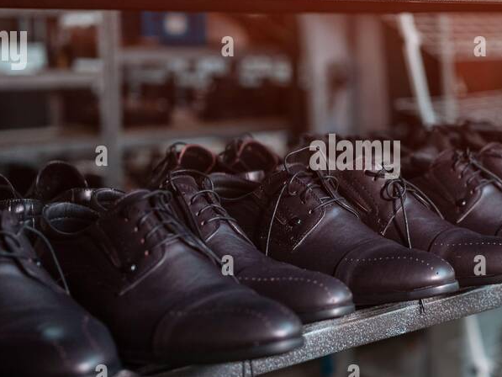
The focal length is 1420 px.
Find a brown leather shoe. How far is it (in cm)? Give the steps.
Location: (161, 282)
Opposite edges: (44, 208), (277, 354)
Span in pixels = √((277 - 44)² + (354 - 208)²) = 275 px
True span ≈ 23.9 cm
Depth = focal length · true span / span in pixels = 1420 · 23.9 / 275 = 123.4 cm
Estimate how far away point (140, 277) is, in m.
1.24
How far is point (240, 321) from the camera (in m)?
1.20
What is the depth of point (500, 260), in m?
1.41
